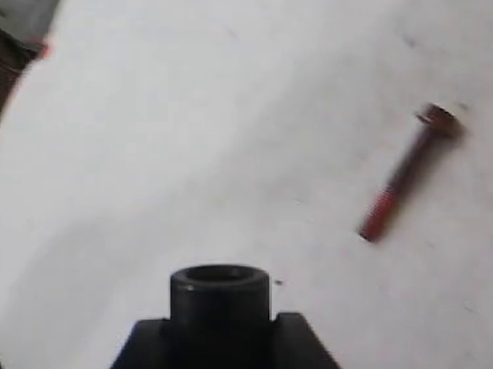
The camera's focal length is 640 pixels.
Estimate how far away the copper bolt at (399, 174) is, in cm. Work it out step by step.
Actual size: about 5.6 cm
Edge pixels: (360, 226), (446, 112)
Size in the image = sqrt((446 - 360)^2 + (226 - 112)^2) = 143 px
Distance = focal length * actual size / size in the image = 640 * 5.6 / 143 = 25.1 cm
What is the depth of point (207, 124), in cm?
33.1
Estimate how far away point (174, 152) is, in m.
0.339
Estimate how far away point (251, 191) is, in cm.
30.3
